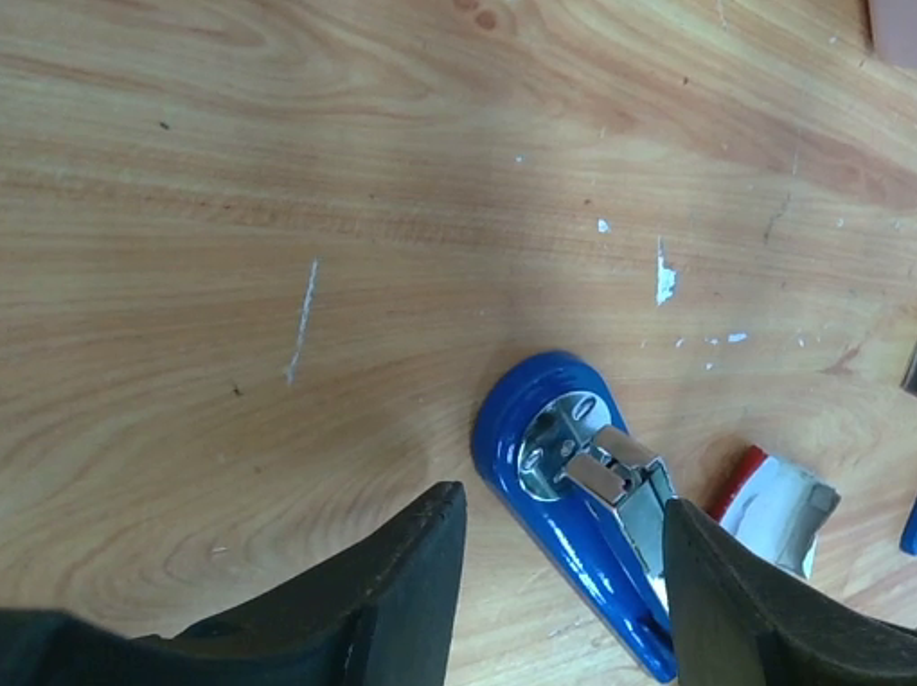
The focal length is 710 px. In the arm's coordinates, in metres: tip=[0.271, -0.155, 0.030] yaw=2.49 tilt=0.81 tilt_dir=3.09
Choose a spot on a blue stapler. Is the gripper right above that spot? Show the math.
Blue stapler: at (579, 483)
Spot straight below the gripper: (516, 476)
Gap right in the picture ≈ 0.011 m
Gap up in the picture ≈ -0.002 m
Picture right, in the arm's axes = (cos(yaw), sin(yaw)) = (cos(2.49), sin(2.49)) = (-0.795, 0.606)
Picture up, in the arm's axes = (-sin(yaw), cos(yaw)) = (-0.606, -0.795)
Move = gap right × picture right + gap up × picture up = 0.011 × (-0.795, 0.606) + (-0.002) × (-0.606, -0.795) = (-0.008, 0.008) m
Target = tip + move = (0.271, -0.155) + (-0.008, 0.008) = (0.263, -0.147) m
Length of the move = √((-0.008)² + 0.008²) = 0.011 m
Lined up (within 0.02 m)? 0.011 < 0.02, so yes
